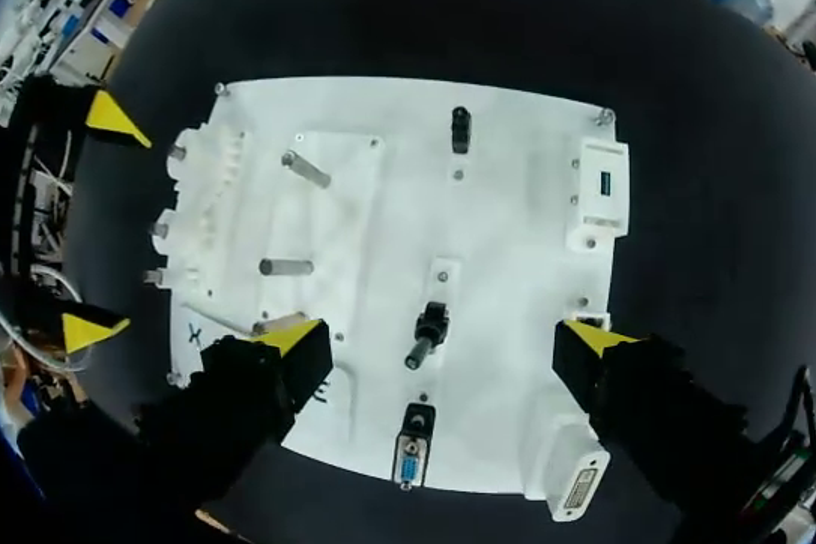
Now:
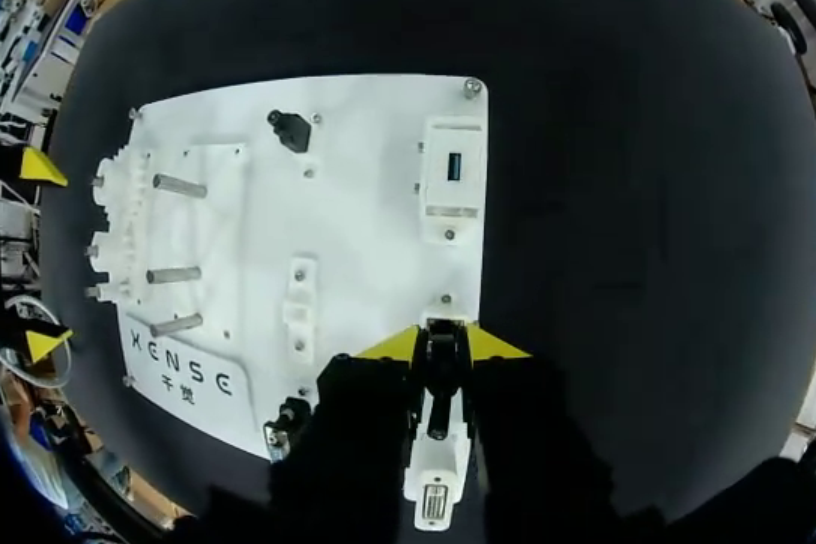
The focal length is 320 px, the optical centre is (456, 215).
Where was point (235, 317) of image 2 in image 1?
[350, 318]
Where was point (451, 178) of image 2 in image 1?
[603, 193]
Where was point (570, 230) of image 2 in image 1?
[672, 245]
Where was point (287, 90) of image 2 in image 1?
[424, 91]
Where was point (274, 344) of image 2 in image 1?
[396, 348]
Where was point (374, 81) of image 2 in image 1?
[517, 97]
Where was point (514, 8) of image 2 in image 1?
[623, 47]
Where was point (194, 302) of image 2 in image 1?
[297, 299]
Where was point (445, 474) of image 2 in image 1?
[600, 456]
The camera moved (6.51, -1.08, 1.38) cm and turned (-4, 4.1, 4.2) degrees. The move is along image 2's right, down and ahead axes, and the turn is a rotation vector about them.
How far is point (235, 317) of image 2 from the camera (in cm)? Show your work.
Match in image 1: (350, 318)
Lens distortion: too large to triangulate
Estimated depth ~ 14.7 cm
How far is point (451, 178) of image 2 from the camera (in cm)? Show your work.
Match in image 1: (603, 193)
Lens distortion: too large to triangulate
Estimated depth ~ 14.0 cm
